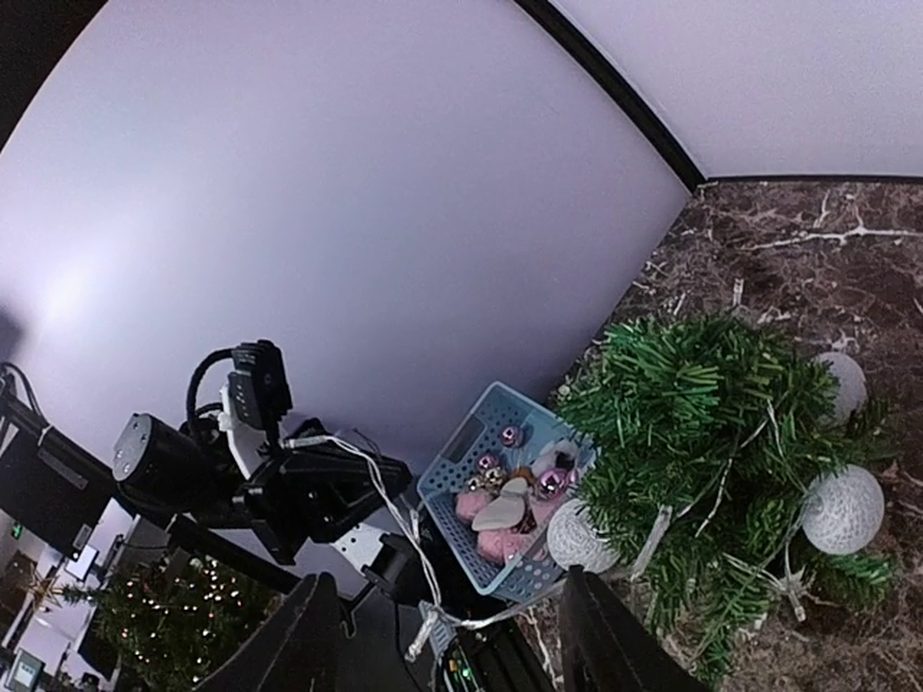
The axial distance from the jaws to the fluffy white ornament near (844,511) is 0.071 meters.
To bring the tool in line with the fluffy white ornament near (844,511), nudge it right.
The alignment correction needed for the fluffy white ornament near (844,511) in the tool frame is 0.202 meters right and 0.069 meters down.
